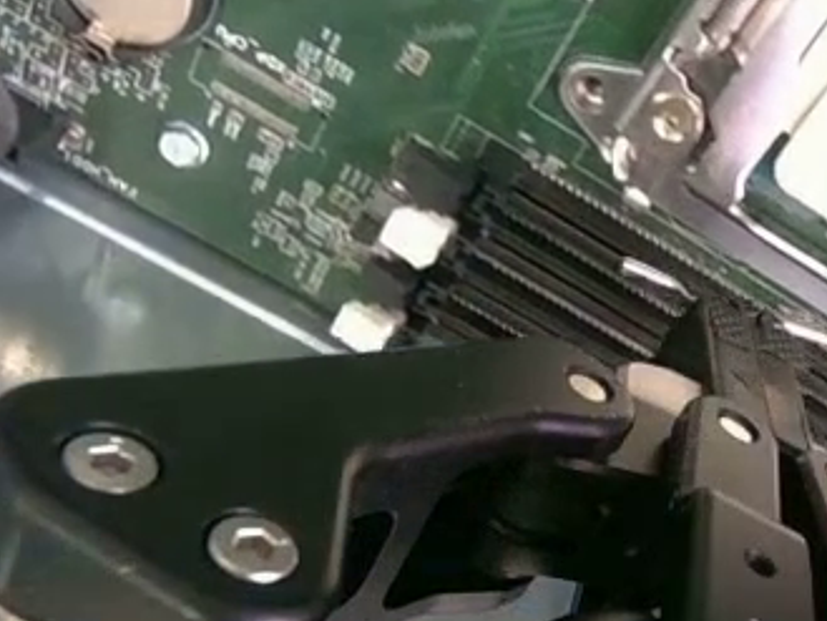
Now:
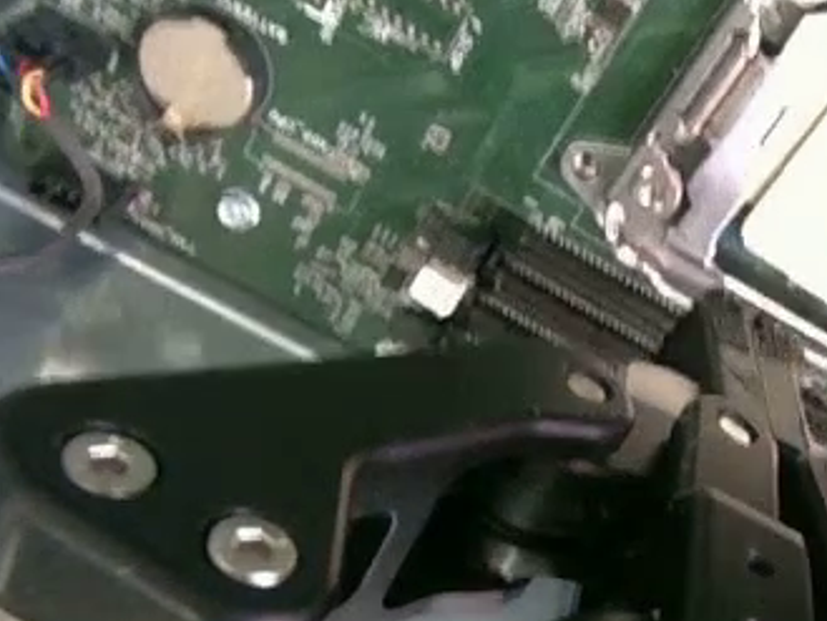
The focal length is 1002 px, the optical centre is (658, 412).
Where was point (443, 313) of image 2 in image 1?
[421, 264]
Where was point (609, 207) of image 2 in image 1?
[617, 141]
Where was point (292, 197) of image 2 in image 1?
[247, 131]
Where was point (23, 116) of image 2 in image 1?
out of view
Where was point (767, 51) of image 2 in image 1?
out of view
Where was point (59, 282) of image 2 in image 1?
out of view
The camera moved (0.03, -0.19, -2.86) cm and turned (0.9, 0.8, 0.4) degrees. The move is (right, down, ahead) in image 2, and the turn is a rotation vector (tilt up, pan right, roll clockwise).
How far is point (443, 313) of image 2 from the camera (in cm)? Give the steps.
In image 1: (421, 264)
Lens distortion: small
With the camera's turn undone = (421, 264) rotated by (-0.9, -0.8, -0.4) degrees = (406, 281)
Shift in x = 406 - 443 = -37 px
Pixels from centre = 406 - 658 = -252 px
Depth = (focal length * move right - pixels from centre * move ahead) / shift = (1002 * 0.03 - (-252) * (-2.86)) / (-37) = (30.06 - 720.72) / (-37) = -690.66 / (-37) = 18.7 cm
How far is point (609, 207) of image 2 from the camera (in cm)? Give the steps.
In image 1: (617, 141)
Lens distortion: small
With the camera's turn undone = (617, 141) rotated by (-0.9, -0.8, -0.4) degrees = (601, 158)
Shift in y = 158 - 207 = -49 px
Pixels from centre = 158 - 412 = -254 px
Depth = (focal length * move down - pixels from centre * move ahead) / shift = (1002 * (-0.19) - (-254) * (-2.86)) / (-49) = (-190.38 - 726.44) / (-49) = -916.82 / (-49) = 18.7 cm
